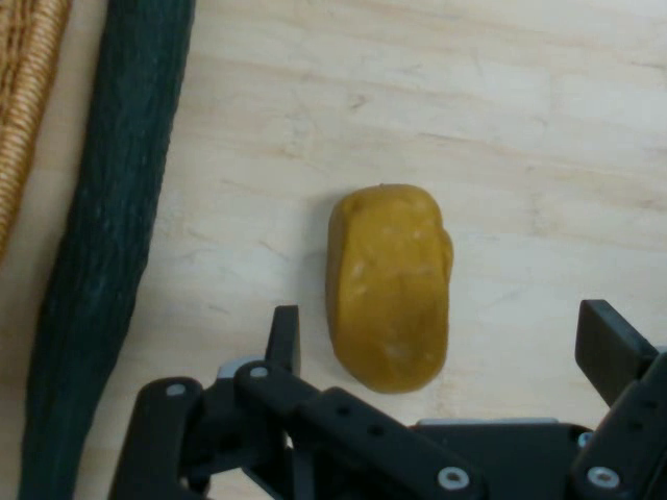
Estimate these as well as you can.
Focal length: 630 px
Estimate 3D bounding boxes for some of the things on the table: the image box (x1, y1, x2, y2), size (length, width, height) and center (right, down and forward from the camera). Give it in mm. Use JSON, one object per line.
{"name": "yellow potato", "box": [326, 184, 453, 393], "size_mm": [88, 51, 49], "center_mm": [21, 18, 284]}

